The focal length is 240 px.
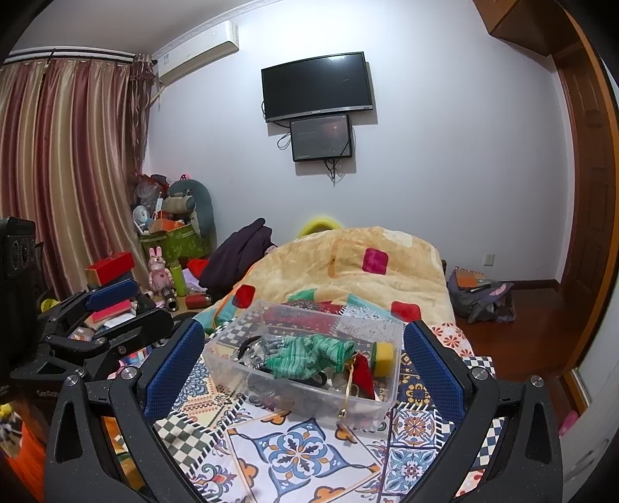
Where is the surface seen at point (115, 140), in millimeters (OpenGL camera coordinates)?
(-1598, 994, -1388)

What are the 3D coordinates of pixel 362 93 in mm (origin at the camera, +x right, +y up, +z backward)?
(375, 1023, -1215)

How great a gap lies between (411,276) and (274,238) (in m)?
1.252

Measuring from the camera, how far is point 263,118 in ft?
4.972

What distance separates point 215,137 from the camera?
1.666 metres

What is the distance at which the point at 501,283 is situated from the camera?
1087 mm

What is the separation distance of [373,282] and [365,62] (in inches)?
55.08

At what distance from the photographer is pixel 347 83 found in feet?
3.964

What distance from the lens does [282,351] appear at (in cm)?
28.9

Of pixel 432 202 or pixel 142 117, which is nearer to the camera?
pixel 432 202

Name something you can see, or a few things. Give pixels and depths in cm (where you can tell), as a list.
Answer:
- dark garment (240, 252): 100.3 cm
- patterned bedsheet (298, 453): 21.7 cm
- clear plastic bin (271, 391)
- green striped cloth (310, 354): 27.2 cm
- yellow-green sponge (383, 358): 29.8 cm
- bag (480, 294): 111.5 cm

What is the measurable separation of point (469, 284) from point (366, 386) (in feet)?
4.288

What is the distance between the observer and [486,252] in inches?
54.37

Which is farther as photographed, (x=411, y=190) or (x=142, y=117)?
(x=142, y=117)

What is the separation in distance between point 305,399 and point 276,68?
1.817 metres

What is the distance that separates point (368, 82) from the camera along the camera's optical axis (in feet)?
3.845

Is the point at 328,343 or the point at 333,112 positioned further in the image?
the point at 333,112

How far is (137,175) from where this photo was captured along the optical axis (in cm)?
174.4
